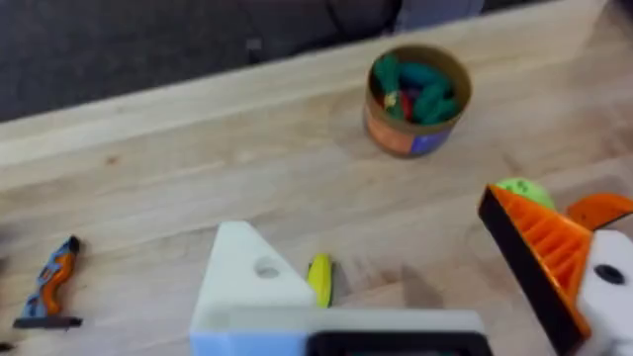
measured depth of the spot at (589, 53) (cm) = 61.0
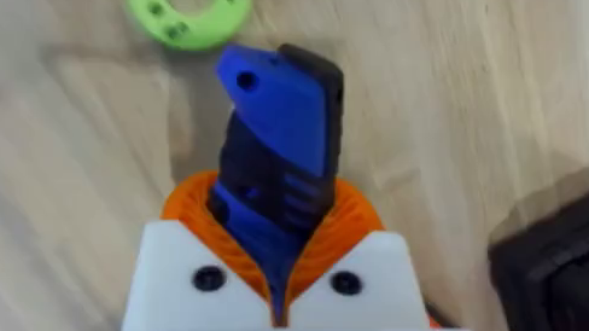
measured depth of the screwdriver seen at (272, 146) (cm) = 16.1
